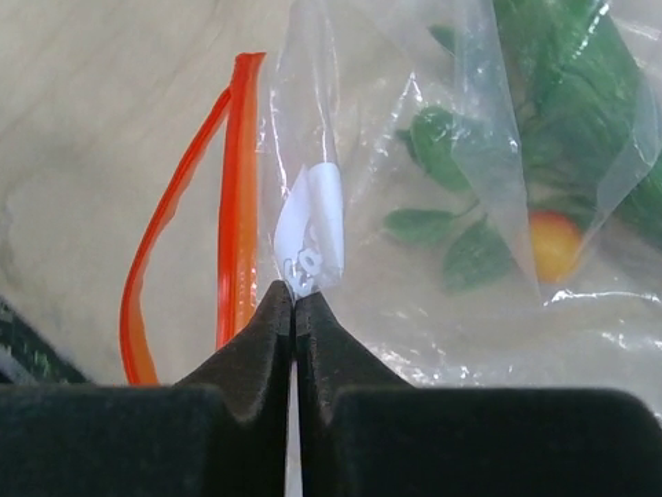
Question: The orange at (x=556, y=241) is where the green leaf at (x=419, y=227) has to end up. Which way does it move, left or right?
Answer: Right.

Question: Is a 3 cm forward movement of the gripper going to undershoot the green leaf with the fingertips?
Answer: Yes.

